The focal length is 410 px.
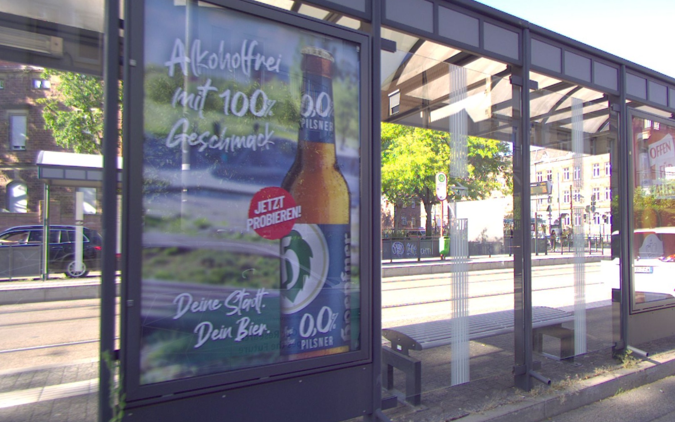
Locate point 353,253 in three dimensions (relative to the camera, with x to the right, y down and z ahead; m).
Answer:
(0.09, 0.23, 2.38)

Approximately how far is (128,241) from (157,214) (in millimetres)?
199

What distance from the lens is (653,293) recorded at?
4015mm

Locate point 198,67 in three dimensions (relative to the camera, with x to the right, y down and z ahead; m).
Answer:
(-0.67, -0.66, 2.02)

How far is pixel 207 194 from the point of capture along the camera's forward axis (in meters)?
2.06

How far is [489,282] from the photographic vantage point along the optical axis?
1118 centimetres

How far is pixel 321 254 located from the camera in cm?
230

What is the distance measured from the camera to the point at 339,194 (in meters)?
2.39

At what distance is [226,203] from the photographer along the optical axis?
210cm

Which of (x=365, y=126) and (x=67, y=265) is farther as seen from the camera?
(x=67, y=265)

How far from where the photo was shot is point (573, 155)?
3.44m

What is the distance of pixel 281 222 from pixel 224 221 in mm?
299

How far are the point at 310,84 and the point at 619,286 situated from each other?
11.0ft

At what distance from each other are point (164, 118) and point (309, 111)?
74cm

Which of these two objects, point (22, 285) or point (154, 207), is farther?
point (22, 285)

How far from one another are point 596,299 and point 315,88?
20.8ft

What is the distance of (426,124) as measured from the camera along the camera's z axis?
196 inches

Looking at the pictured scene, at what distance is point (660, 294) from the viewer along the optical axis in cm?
410

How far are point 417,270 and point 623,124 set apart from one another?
10608mm

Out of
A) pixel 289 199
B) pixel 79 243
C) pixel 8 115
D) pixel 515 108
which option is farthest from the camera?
pixel 8 115

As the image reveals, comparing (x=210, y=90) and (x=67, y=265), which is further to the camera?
(x=67, y=265)

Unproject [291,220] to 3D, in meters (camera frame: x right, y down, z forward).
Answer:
(-0.25, 0.05, 2.26)

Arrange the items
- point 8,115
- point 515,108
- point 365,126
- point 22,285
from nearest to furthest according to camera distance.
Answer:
1. point 365,126
2. point 515,108
3. point 22,285
4. point 8,115
